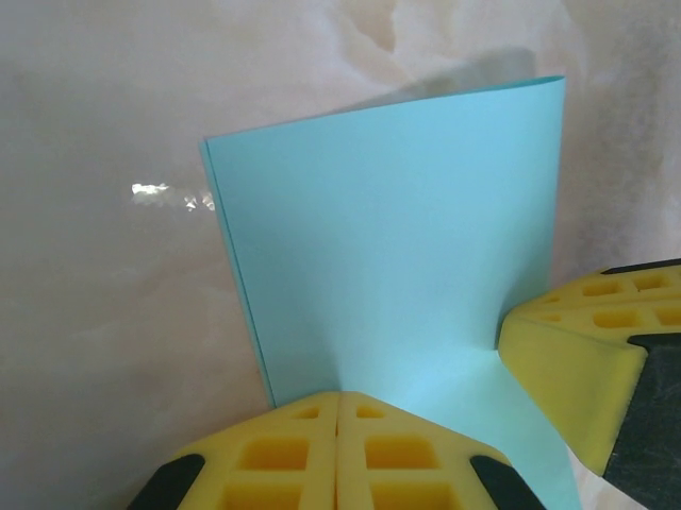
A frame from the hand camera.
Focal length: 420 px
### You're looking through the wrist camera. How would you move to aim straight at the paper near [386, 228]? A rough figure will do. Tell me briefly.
Roughly 10mm to the right and 39mm up.

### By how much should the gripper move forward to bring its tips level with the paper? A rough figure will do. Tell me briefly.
That'd be 13mm.

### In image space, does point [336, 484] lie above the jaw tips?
No.

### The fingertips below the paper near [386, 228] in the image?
Yes.

